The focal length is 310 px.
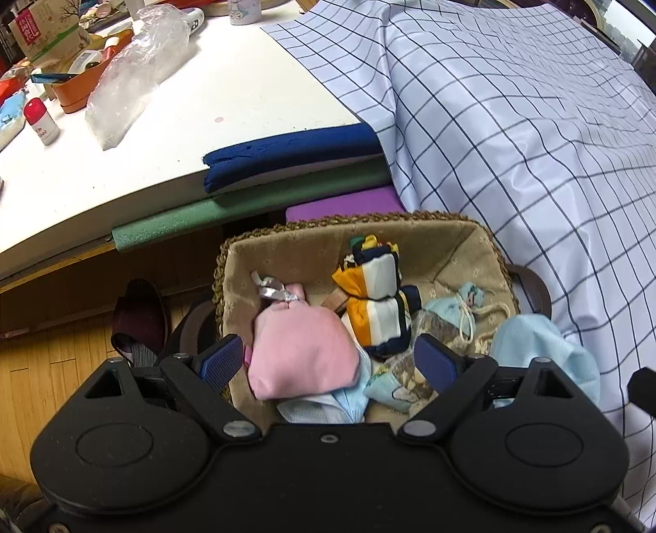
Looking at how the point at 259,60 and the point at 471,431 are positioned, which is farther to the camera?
the point at 259,60

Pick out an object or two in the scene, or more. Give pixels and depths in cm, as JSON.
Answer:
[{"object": "white worktop", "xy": [205, 103], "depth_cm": 32.6}, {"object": "pink drawstring pouch", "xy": [301, 357], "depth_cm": 21.2}, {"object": "small blue drawstring bag", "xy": [468, 304], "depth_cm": 23.3}]

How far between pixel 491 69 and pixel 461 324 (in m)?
0.294

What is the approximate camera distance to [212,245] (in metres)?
0.540

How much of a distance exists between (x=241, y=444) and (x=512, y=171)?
280mm

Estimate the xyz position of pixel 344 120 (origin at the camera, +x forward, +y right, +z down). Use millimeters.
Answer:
(320, 16, -168)

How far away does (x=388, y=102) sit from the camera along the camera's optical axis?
0.312 metres

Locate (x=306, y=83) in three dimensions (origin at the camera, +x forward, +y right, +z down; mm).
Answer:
(349, -30, -241)

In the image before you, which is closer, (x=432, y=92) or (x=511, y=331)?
(x=511, y=331)

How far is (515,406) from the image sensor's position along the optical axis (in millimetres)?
57

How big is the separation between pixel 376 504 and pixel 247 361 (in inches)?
7.35

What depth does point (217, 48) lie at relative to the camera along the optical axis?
1.271 ft

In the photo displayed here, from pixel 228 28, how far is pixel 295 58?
204 millimetres

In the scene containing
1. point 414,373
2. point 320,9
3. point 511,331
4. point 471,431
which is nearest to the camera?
point 471,431

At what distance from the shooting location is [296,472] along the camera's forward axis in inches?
1.77

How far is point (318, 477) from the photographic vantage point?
0.145ft

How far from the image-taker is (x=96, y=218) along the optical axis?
0.275 meters

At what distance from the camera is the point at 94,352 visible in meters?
0.452
